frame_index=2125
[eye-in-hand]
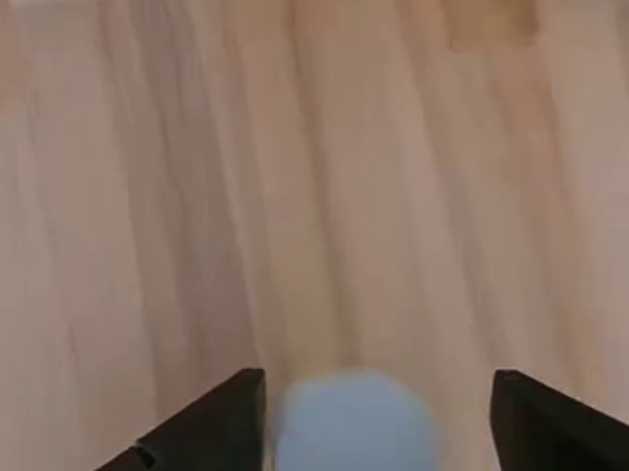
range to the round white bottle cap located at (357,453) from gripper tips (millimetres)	17
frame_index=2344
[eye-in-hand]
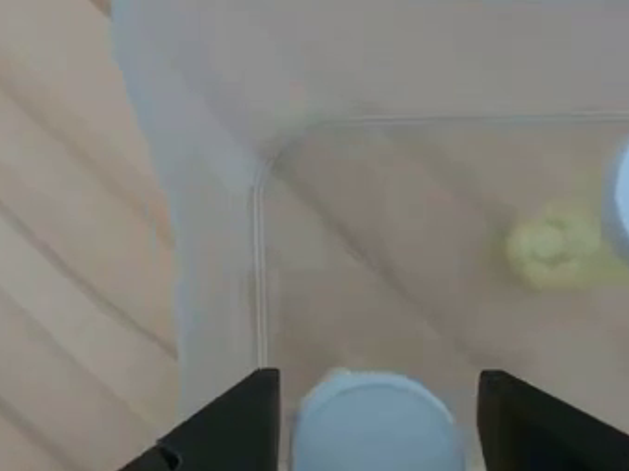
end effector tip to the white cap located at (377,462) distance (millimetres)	22
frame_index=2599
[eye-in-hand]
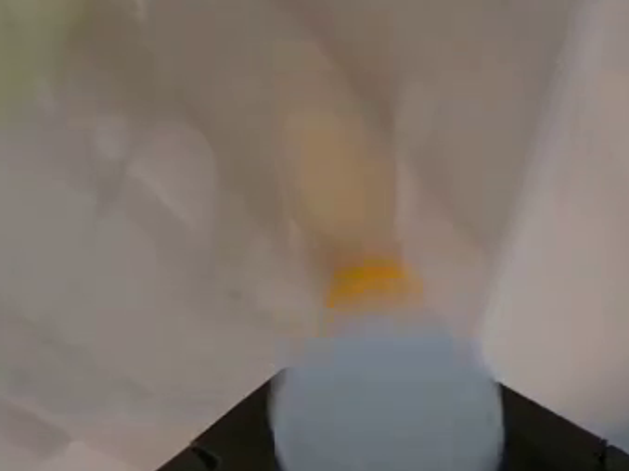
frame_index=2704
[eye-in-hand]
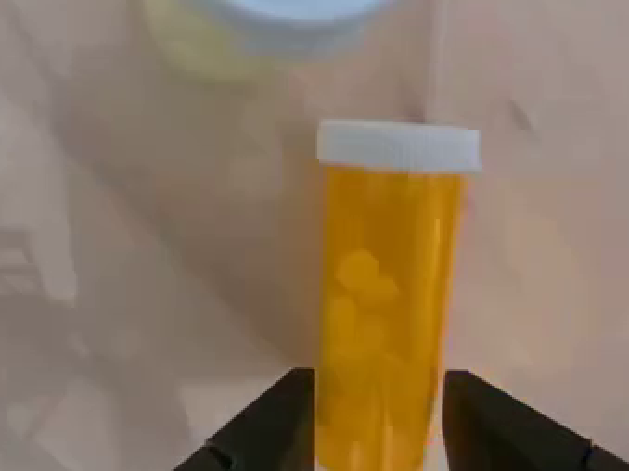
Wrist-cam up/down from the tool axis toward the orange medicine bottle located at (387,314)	up
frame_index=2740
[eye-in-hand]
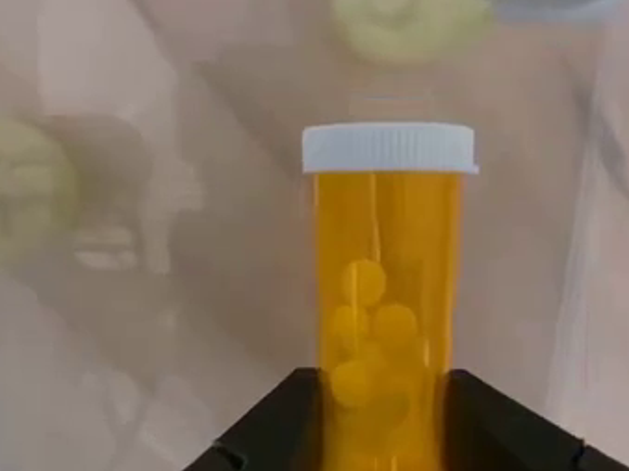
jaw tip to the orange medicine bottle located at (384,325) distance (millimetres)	22
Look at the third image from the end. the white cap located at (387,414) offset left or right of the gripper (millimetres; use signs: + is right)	-4
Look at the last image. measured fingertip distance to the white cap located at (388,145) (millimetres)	46
